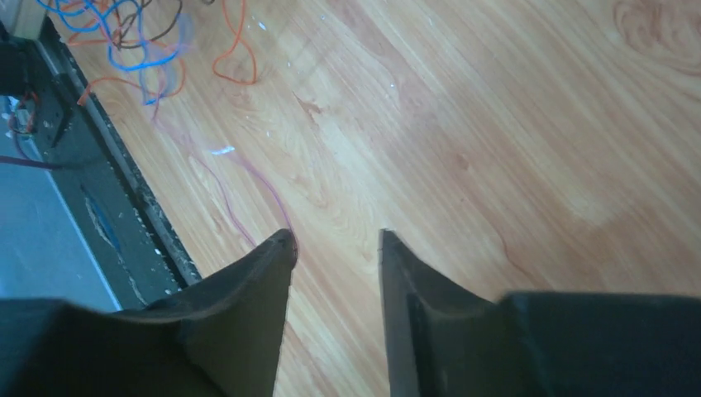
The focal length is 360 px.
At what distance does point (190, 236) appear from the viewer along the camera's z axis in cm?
34.3

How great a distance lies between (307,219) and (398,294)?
193mm

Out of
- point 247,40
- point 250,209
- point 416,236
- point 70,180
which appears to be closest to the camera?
point 416,236

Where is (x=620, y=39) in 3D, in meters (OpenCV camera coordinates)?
(0.125, -0.072, 0.160)

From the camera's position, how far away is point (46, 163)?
1.520ft

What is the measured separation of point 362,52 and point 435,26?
47mm

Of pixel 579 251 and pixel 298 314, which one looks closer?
pixel 579 251

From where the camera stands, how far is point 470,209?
206 millimetres

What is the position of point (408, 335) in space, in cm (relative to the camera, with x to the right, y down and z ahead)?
(1.1, 2.5, 6.3)

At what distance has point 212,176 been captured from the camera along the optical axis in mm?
314

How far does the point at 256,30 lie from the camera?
0.867 feet

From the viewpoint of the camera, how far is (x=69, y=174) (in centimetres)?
44.0

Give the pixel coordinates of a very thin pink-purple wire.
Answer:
(221, 192)

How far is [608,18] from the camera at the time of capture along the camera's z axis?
161mm

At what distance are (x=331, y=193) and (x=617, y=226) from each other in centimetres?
16.6

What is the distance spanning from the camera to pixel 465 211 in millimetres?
207

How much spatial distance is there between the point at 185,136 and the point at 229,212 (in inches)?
3.29

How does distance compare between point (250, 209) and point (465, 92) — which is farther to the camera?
point (250, 209)
